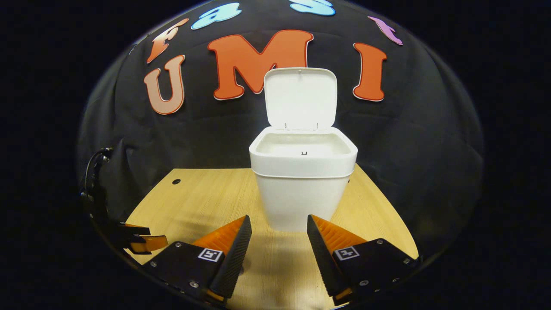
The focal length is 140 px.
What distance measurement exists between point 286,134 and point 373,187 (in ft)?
1.34

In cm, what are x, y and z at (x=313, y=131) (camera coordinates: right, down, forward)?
(9.6, -8.0, 34.0)

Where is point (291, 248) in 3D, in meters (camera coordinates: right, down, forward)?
(0.037, 0.255, 0.277)

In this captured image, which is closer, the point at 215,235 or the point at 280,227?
the point at 215,235

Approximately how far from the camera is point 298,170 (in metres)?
0.21

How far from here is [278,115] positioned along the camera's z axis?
0.34 metres

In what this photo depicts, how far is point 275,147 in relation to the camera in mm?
379

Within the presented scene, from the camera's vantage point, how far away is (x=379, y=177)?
58.1 centimetres

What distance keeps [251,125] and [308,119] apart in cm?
23.9

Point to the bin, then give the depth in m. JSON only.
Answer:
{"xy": [304, 181], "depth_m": 0.218}

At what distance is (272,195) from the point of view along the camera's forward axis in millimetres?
250

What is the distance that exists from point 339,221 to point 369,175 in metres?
0.41

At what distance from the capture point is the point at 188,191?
49.7 cm

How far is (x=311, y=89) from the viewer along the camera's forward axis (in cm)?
29.1

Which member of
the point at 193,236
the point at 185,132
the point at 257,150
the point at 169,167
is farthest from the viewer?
the point at 169,167

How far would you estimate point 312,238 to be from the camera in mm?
114

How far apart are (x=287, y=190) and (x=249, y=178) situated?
1.168 ft

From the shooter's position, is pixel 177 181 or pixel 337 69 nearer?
pixel 337 69
